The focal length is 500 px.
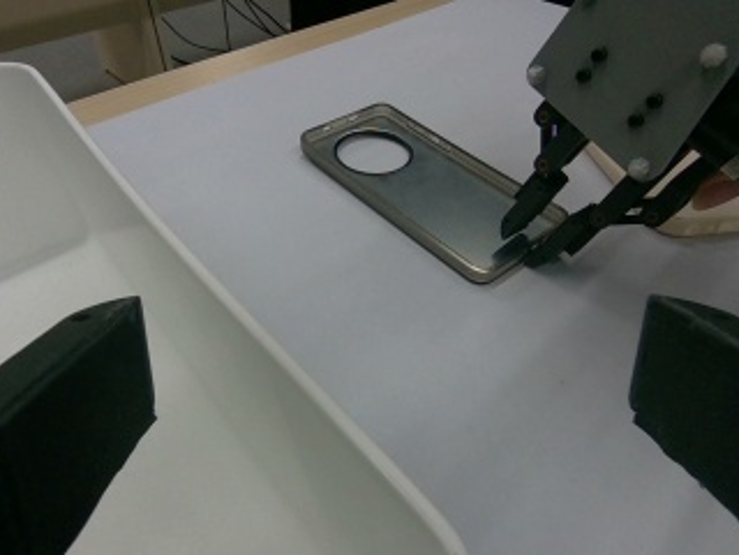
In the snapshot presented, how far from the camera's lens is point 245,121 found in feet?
1.212

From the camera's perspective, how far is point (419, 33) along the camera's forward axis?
1.662 ft

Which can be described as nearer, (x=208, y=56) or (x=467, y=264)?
(x=467, y=264)

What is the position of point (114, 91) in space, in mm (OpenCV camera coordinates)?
(-235, -171, 447)

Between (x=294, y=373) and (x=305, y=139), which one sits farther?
(x=305, y=139)

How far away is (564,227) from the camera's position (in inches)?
9.58

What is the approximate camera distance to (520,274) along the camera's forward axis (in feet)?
0.857

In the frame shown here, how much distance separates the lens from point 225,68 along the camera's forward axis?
0.483m

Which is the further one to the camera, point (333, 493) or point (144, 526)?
point (144, 526)

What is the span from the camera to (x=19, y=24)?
129.4 centimetres

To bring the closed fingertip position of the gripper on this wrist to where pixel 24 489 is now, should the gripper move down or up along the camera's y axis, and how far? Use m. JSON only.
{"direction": "down", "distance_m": 0.019}

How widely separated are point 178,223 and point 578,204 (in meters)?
0.237

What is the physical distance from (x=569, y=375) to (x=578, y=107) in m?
0.110

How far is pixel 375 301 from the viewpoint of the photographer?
0.796 ft

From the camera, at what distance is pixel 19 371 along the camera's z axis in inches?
2.51

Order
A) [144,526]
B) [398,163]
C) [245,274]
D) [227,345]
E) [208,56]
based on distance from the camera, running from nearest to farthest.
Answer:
1. [227,345]
2. [144,526]
3. [245,274]
4. [398,163]
5. [208,56]

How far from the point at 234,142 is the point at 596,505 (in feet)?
0.983

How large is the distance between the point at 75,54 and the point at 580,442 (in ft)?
8.280

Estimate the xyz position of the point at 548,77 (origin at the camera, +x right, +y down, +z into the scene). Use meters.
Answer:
(0.074, -0.083, 0.209)

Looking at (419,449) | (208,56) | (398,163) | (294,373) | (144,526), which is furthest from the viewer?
(208,56)

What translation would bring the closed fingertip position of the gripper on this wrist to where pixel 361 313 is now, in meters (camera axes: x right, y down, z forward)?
(-0.010, 0.010, 0.125)

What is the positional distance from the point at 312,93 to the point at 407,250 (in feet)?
0.660

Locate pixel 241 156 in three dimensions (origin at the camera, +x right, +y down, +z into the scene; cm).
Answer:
(-8.7, -8.2, 33.4)

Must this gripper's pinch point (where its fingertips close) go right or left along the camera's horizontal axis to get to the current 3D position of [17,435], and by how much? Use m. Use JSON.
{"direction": "left", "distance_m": 0.047}

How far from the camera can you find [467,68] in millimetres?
447

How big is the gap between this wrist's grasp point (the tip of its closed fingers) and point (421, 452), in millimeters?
97

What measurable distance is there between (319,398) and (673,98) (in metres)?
0.152
